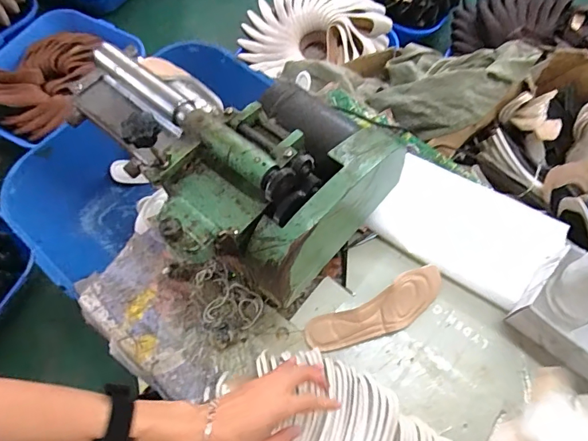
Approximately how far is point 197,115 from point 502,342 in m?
0.545

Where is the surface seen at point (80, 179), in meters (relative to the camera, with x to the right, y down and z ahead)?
(-0.499, -0.096, 1.028)

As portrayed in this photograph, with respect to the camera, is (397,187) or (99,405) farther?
(397,187)

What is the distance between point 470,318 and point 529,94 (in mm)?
708

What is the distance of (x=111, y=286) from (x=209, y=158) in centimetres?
31.1

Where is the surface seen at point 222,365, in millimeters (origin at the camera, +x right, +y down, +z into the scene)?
(-105, 214, 640)

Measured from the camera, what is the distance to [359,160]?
20.44 inches

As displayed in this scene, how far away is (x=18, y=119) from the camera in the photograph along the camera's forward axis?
157.5cm

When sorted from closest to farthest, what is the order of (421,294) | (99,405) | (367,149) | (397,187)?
1. (99,405)
2. (367,149)
3. (421,294)
4. (397,187)

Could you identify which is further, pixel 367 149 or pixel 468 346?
pixel 468 346

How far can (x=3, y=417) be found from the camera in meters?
0.327

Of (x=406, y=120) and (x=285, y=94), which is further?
(x=406, y=120)

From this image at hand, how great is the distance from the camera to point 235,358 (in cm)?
64.1

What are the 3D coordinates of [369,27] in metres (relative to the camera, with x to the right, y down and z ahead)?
(0.264, -0.673, 1.490)

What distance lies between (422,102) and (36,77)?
155.0cm

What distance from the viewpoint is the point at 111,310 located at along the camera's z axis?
685 millimetres

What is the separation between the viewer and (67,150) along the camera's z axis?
1.022 metres

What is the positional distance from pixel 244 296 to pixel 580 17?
1658 millimetres

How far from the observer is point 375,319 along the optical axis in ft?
2.079

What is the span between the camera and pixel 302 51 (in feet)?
5.089

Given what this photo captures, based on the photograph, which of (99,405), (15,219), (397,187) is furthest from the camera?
(15,219)

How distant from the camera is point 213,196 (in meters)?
0.512

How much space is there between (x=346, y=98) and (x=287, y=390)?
1.986ft
